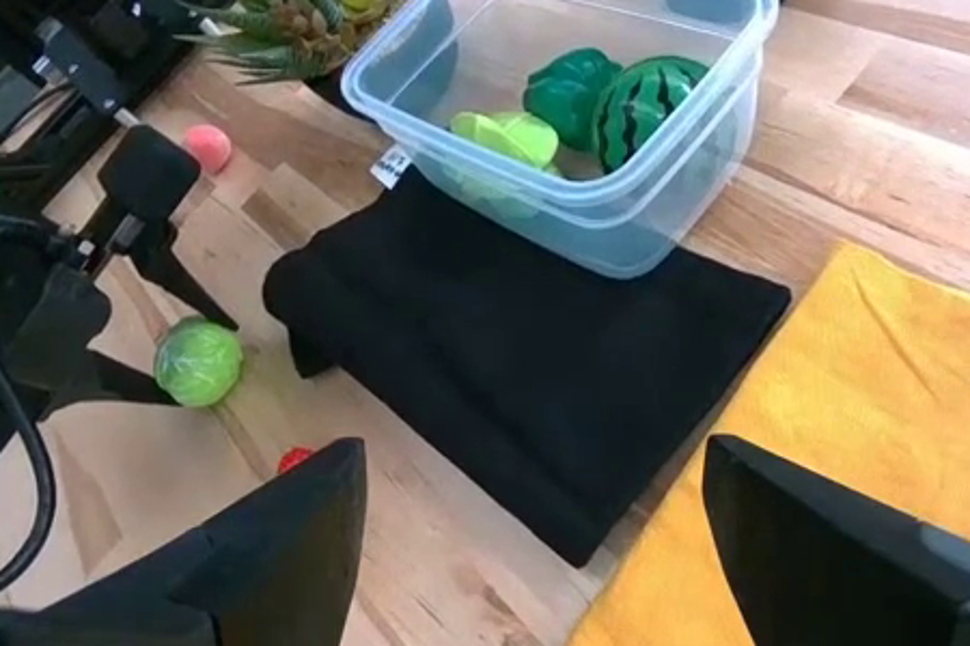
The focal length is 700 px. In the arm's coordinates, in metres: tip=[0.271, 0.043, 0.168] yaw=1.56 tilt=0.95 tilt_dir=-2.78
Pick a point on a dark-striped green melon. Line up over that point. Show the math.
Dark-striped green melon: pixel (643, 95)
Spot straight below the gripper: (736, 611)
Gap right in the picture ≈ 0.006 m (measured in the arm's xy plane; from this camera angle, the point appears left of the landing spot)
Gap up in the picture ≈ 0.195 m
Picture right, in the arm's axes = (cos(yaw), sin(yaw)) = (cos(1.56), sin(1.56)) = (0.011, 1.000)
Picture up, in the arm's axes = (-sin(yaw), cos(yaw)) = (-1.000, 0.011)
Move = gap right * picture right + gap up * picture up = 0.006 * (0.011, 1.000) + 0.195 * (-1.000, 0.011) = (-0.195, 0.008) m
Goal = tip + move = (0.271, 0.043) + (-0.195, 0.008) = (0.076, 0.051) m
Length of the move = sqrt((-0.195)^2 + 0.008^2) = 0.195 m
Lined up before the move (within 0.02 m)? 0.195 >= 0.02, so no
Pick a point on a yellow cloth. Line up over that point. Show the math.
Yellow cloth: pixel (968, 408)
Spot straight below the gripper: (736, 611)
Gap right in the picture ≈ 0.088 m
Gap up in the picture ≈ 0.060 m
Picture right, in the arm's axes = (cos(yaw), sin(yaw)) = (cos(1.56), sin(1.56)) = (0.011, 1.000)
Picture up, in the arm's axes = (-sin(yaw), cos(yaw)) = (-1.000, 0.011)
Move = gap right * picture right + gap up * picture up = 0.088 * (0.011, 1.000) + 0.060 * (-1.000, 0.011) = (-0.059, 0.089) m
Goal = tip + move = (0.271, 0.043) + (-0.059, 0.089) = (0.212, 0.132) m
Length of the move = sqrt((-0.059)^2 + 0.089^2) = 0.107 m
Lined up before the move (within 0.02 m)? 0.107 >= 0.02, so no
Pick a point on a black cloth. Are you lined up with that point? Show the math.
Black cloth: pixel (552, 367)
Spot straight below the gripper: (736, 611)
Gap right in the picture ≈ -0.059 m
Gap up in the picture ≈ 0.104 m
Picture right, in the arm's axes = (cos(yaw), sin(yaw)) = (cos(1.56), sin(1.56)) = (0.011, 1.000)
Picture up, in the arm's axes = (-sin(yaw), cos(yaw)) = (-1.000, 0.011)
Move = gap right * picture right + gap up * picture up = -0.059 * (0.011, 1.000) + 0.104 * (-1.000, 0.011) = (-0.105, -0.058) m
Goal = tip + move = (0.271, 0.043) + (-0.105, -0.058) = (0.166, -0.015) m
Length of the move = sqrt((-0.105)^2 + (-0.058)^2) = 0.120 m
Lined up (within 0.02 m)? 0.120 >= 0.02, so no
